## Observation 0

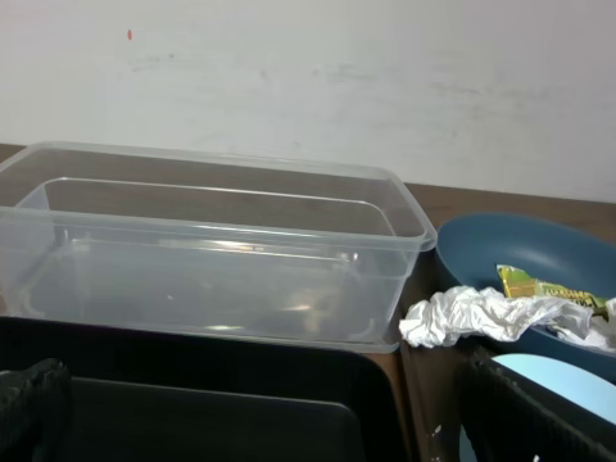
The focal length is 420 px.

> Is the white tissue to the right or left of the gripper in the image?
Right.
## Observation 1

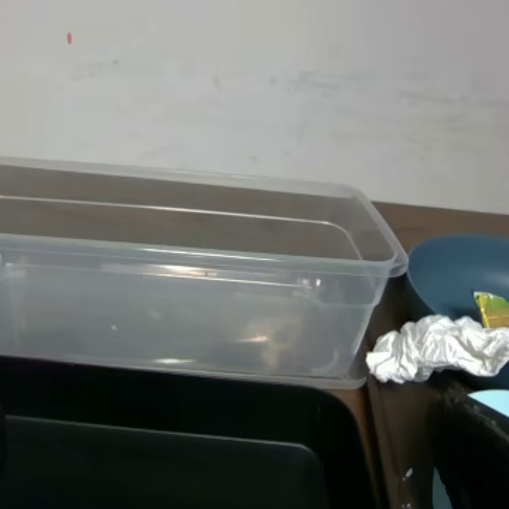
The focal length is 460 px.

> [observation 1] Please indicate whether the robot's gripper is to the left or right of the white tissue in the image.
Left.
